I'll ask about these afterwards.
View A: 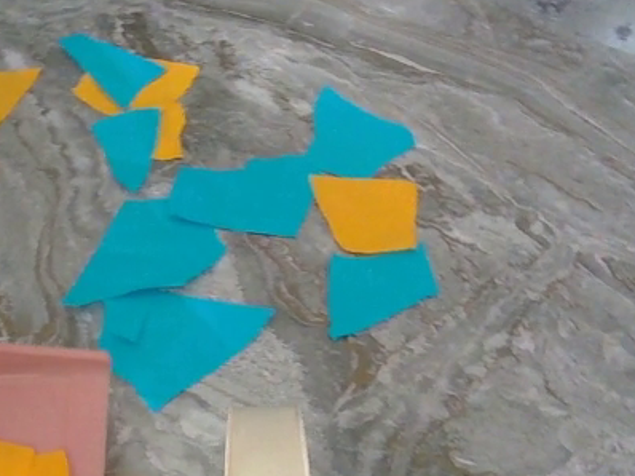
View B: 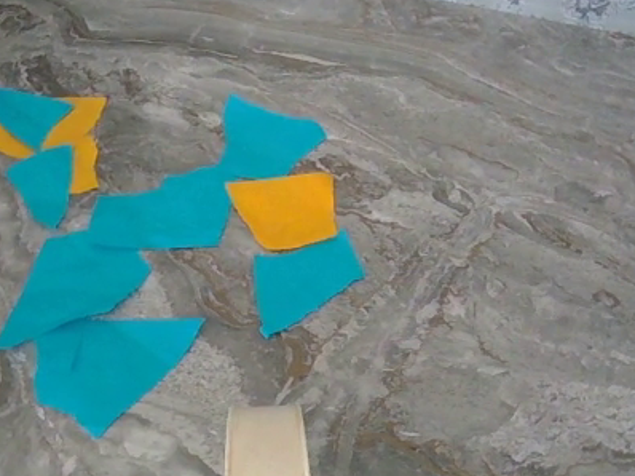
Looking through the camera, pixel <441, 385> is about 31.7 centimeters away.
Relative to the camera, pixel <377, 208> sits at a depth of 38.7 centimeters.
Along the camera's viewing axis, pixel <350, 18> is 50.7 centimeters out.
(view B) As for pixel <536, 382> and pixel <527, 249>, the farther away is pixel <527, 249>.
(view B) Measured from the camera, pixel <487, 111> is 45.2 centimeters away.
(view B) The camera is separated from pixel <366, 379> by 31.5 centimeters.
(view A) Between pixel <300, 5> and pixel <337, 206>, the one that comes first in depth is pixel <337, 206>.
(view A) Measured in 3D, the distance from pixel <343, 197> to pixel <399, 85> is 11.4 centimeters.
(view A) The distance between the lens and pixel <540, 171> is 42.3 centimeters.
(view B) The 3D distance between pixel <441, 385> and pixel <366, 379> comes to 3.8 centimeters.
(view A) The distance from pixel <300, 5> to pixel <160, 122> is 16.4 centimeters.
